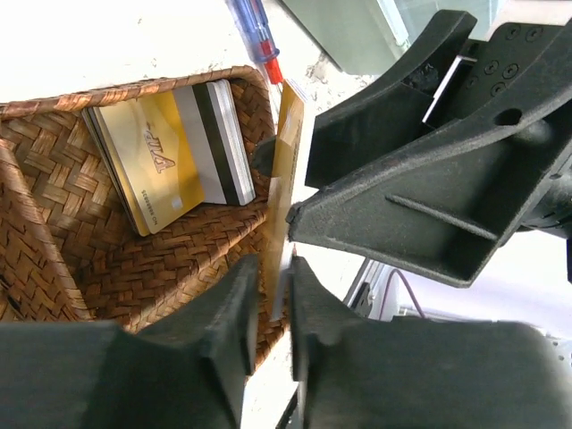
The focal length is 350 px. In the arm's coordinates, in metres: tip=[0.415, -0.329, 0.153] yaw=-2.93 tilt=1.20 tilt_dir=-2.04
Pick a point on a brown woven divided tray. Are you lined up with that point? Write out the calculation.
Brown woven divided tray: at (76, 264)
Going straight down, the gripper lands at: (99, 241)
Offset right in the image ≈ -0.014 m
Offset up in the image ≈ -0.011 m
Image right, in the arm's axes = (cos(yaw), sin(yaw)) = (cos(-2.93), sin(-2.93)) = (-0.978, -0.210)
Image up, in the arm's axes = (-sin(yaw), cos(yaw)) = (0.210, -0.978)
Move = offset right × image right + offset up × image up = -0.014 × (-0.978, -0.210) + (-0.011) × (0.210, -0.978) = (0.011, 0.014) m
Goal = tip + move = (0.415, -0.329) + (0.011, 0.014) = (0.426, -0.315) m
Length of the move = √(0.011² + 0.014²) = 0.018 m
Lined up (within 0.02 m)? 0.018 < 0.02, so yes
